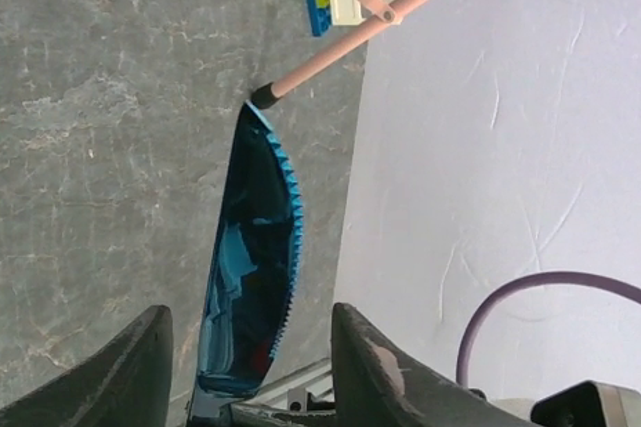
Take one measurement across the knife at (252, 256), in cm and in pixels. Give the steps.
Real span ≈ 2.5 cm
Edges: (212, 250), (298, 265)
Apparent span = √((298 - 212)² + (265 - 250)²) = 87 px
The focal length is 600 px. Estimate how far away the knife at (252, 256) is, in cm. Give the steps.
Distance = focal length · real span / apparent span = 600 · 2.5 / 87 = 17.2 cm
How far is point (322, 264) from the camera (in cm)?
76.0
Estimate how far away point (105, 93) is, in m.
0.392
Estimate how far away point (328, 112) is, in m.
0.704
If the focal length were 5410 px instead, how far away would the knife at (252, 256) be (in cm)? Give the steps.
Distance = focal length · real span / apparent span = 5410 · 2.5 / 87 = 155.5 cm
